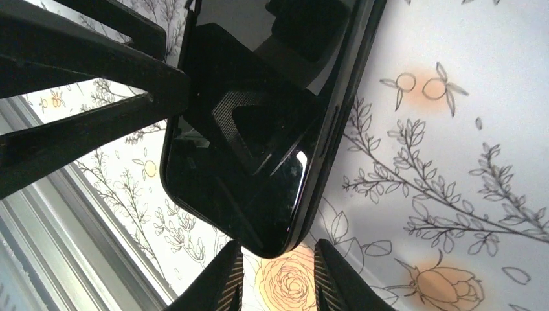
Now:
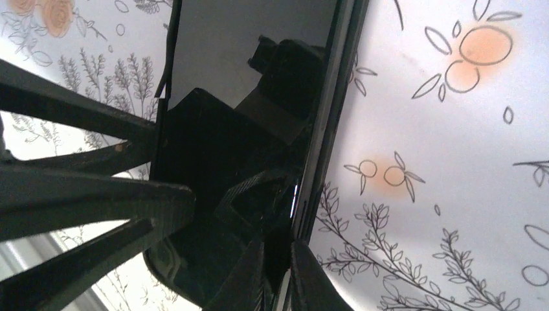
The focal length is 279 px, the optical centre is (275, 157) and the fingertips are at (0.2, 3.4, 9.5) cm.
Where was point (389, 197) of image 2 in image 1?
[426, 112]
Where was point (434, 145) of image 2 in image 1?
[480, 54]
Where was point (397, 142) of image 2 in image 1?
[440, 51]
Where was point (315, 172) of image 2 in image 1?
[346, 89]
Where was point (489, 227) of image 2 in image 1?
[535, 140]
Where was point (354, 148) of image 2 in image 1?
[392, 60]
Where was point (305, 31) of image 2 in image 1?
out of view
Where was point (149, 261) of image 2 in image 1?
[166, 181]
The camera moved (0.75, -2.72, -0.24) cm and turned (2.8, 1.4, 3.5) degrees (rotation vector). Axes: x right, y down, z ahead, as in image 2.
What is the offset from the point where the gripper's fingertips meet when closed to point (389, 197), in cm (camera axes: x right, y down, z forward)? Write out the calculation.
Same point in image 1: (426, 112)
Lens distortion: small
Corrected for the turn = (426, 112) rotated by (-2.8, -1.4, -3.5) degrees = (414, 118)
Shift in y = 118 − 197 = -79 px
Pixels from centre = 118 − 157 = -39 px
Depth = (focal length × move down − pixels from centre × move ahead) ÷ shift = (279 × (-2.72) − (-39) × (-0.24)) ÷ (-79) = (-758.88 − 9.36) ÷ (-79) = -768.24 ÷ (-79) = 9.7 cm
Right of the camera = (x − centre x) × depth ÷ focal length = (389 − 275) × 9.7 ÷ 279 = 4.0 cm
Down from the camera = (y − centre y) × depth ÷ focal length = (197 − 157) × 9.7 ÷ 279 = 1.4 cm
Offset = (right, down, depth) − fingertips = (4.0, 1.4, 9.7) − (0.2, 3.4, 9.5) = (3.8, -2.0, 0.2) cm
Would the fingertips close on that exact spot? maybe
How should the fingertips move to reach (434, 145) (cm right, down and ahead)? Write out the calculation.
Same point in image 1: (480, 54)
Lens distortion: small
Corrected for the turn = (480, 54) rotated by (-2.8, -1.4, -3.5) degrees = (460, 59)
Shift in y = 59 − 145 = -86 px
Pixels from centre = 59 − 157 = -98 px
Depth = (focal length × move down − pixels from centre × move ahead) ÷ shift = (279 × (-2.72) − (-98) × (-0.24)) ÷ (-86) = (-758.88 − 23.52) ÷ (-86) = -782.4 ÷ (-86) = 9.1 cm
Right of the camera = (x − centre x) × depth ÷ focal length = (434 − 275) × 9.1 ÷ 279 = 5.2 cm
Down from the camera = (y − centre y) × depth ÷ focal length = (145 − 157) × 9.1 ÷ 279 = -0.4 cm
Offset = (right, down, depth) − fingertips = (5.2, -0.4, 9.1) − (0.2, 3.4, 9.5) = (5.0, -3.8, -0.4) cm
Would the fingertips close on that exact spot? no
